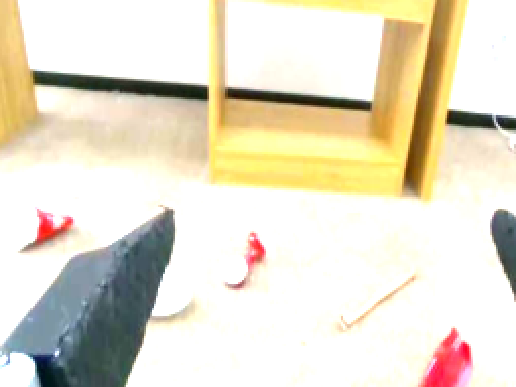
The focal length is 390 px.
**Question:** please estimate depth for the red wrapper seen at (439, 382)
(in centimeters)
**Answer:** 60.8 cm

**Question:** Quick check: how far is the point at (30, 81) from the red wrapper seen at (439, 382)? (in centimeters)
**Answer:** 150.5 cm

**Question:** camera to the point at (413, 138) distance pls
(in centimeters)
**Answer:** 121.3 cm

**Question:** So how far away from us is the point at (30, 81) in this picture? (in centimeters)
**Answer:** 147.5 cm

